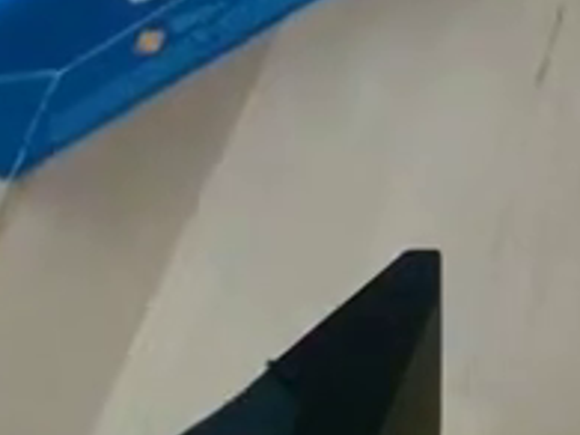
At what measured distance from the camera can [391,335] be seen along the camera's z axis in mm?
85

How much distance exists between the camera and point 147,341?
0.258m

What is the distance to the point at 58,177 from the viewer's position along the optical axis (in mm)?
275

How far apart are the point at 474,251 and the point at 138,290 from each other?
0.288 feet

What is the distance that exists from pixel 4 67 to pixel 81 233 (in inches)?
2.13

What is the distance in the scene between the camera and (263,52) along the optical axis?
274 millimetres

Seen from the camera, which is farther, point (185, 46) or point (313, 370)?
point (185, 46)

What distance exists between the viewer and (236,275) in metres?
0.257

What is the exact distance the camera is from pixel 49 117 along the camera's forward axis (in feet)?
0.852

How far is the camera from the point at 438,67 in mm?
262

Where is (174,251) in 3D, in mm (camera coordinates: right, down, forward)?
(-29, 8, 263)

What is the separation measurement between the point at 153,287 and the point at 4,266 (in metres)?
0.041

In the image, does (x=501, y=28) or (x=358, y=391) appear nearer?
(x=358, y=391)

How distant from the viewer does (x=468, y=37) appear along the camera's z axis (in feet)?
0.862

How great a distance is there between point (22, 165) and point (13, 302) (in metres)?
0.036

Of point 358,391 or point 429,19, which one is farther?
point 429,19

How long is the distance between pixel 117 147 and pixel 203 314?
54mm

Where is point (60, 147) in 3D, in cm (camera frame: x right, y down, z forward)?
(-6.1, -2.0, 27.5)

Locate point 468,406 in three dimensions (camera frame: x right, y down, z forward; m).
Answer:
(0.044, 0.046, 0.236)

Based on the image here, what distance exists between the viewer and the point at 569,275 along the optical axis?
0.239m

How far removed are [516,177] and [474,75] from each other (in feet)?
0.103
